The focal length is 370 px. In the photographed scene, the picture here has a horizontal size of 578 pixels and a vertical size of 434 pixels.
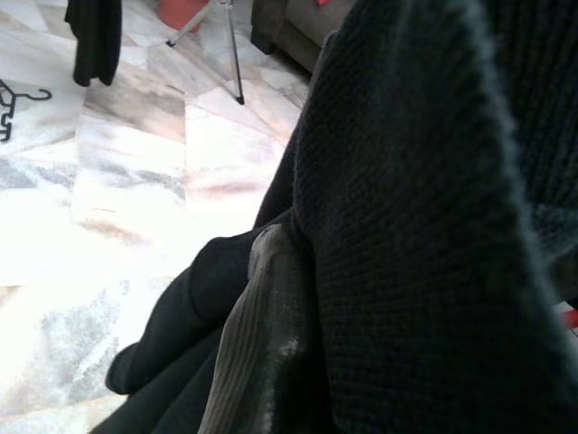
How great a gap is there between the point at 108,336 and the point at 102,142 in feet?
1.863

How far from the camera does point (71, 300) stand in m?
0.755

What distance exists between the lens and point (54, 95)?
41.86 inches

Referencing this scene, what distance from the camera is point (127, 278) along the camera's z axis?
0.828 m

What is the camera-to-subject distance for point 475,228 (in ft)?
0.198

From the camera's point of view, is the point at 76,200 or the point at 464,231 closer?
the point at 464,231

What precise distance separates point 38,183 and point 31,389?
0.479 meters

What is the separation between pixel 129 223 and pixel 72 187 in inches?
6.62

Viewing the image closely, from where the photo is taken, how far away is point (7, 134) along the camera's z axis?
92.0cm

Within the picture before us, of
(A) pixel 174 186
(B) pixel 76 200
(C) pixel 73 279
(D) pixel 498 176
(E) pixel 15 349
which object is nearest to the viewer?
(D) pixel 498 176

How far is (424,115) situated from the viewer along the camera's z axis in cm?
6.9

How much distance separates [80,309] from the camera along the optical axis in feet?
2.466

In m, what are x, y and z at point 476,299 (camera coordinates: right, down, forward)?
(0.030, 0.013, 0.060)

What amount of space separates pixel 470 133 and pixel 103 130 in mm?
1186

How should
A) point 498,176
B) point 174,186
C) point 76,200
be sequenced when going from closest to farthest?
point 498,176 → point 76,200 → point 174,186

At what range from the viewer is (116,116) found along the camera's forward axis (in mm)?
1116

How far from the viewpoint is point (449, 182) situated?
0.064 metres

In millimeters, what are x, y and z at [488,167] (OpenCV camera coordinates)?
(32, -9, 60)

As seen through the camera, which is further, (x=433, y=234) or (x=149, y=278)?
(x=149, y=278)

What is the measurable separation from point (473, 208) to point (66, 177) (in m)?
1.054

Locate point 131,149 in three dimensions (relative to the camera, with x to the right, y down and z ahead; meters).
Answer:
(-0.476, -0.213, 1.057)

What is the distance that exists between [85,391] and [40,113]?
2.504 ft

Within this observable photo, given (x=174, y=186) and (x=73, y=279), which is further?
(x=174, y=186)
